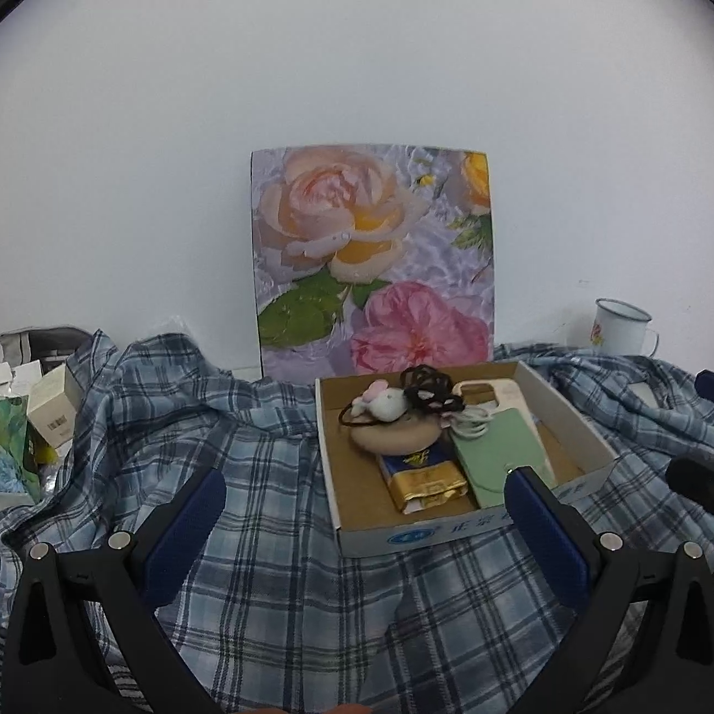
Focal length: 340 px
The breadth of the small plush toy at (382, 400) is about 4 centimetres.
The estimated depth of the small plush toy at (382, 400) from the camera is 27 centimetres.
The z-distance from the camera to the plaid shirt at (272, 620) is 16 centimetres.
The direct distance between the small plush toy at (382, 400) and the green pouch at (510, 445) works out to 12 centimetres.
